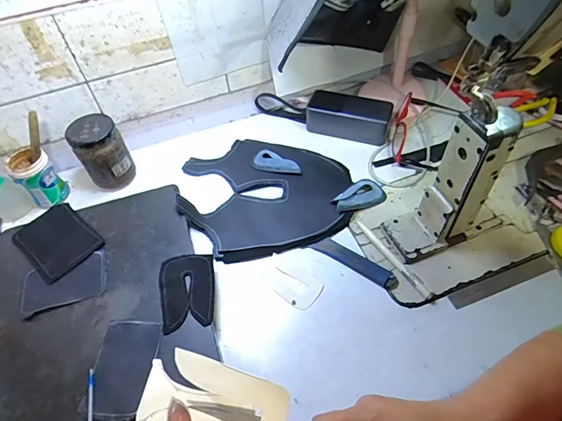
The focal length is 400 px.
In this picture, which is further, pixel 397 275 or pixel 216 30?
pixel 216 30

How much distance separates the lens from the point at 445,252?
1.618 feet

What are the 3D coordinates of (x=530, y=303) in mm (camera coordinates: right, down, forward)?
(287, 107, 460)

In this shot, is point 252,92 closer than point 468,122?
No

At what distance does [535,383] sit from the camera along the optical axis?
301mm

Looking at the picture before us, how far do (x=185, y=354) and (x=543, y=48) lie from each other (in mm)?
340

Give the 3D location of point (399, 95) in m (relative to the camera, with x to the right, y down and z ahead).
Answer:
(0.194, -0.188, 0.654)

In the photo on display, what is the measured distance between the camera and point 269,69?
0.647 metres

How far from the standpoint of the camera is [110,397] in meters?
0.401

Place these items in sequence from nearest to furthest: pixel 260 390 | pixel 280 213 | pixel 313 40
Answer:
pixel 260 390 → pixel 280 213 → pixel 313 40

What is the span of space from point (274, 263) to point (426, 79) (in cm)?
42.7

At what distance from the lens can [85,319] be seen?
0.455m

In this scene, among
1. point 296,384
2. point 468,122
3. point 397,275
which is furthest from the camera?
point 397,275

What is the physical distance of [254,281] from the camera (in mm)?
494

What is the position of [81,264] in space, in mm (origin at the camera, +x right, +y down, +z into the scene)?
(-248, 68, 496)

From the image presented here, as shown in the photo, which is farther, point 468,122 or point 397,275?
point 397,275

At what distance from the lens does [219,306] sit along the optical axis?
1.577ft

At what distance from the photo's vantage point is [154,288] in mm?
470

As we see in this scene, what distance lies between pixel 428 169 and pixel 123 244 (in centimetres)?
42.9

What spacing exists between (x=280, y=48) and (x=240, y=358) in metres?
0.398

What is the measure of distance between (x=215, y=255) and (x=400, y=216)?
0.247m

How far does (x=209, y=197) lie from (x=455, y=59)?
494 mm

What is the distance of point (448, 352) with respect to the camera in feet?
1.402
